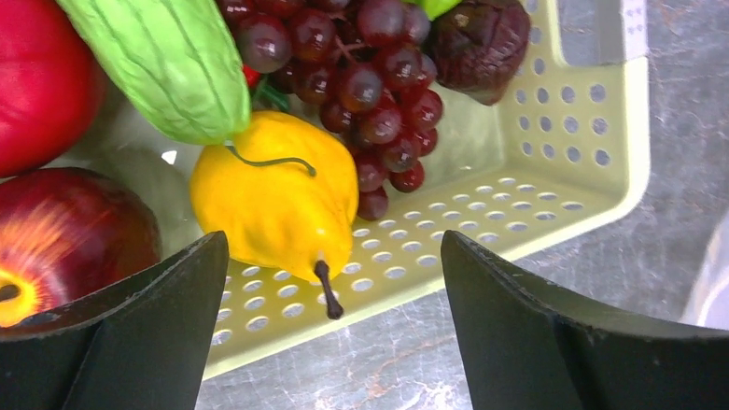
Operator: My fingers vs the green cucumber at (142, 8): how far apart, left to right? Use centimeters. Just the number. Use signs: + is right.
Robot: -5.5
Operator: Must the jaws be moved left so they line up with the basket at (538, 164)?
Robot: no
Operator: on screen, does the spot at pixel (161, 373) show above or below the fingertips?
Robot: below
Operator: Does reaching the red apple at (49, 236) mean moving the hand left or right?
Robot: left
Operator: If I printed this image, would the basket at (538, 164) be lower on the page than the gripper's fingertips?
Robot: no
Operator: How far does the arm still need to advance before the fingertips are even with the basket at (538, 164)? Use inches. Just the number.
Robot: 2.8
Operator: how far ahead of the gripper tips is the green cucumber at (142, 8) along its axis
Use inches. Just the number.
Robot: 1.4
